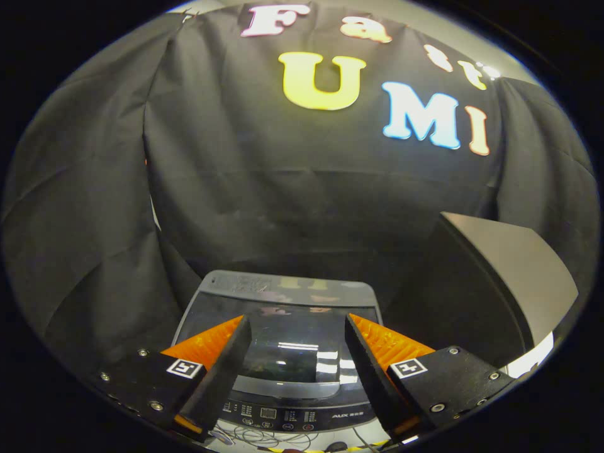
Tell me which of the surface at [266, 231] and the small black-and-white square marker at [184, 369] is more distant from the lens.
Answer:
The surface at [266, 231].
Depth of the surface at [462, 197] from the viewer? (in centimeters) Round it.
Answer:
77 centimeters.
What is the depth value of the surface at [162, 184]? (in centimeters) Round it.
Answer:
57 centimeters.
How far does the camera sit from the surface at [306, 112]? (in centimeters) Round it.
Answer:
65 centimeters.
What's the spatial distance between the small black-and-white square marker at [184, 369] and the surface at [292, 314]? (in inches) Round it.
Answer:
13 inches.
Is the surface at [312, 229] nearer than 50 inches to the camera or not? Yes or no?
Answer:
Yes.
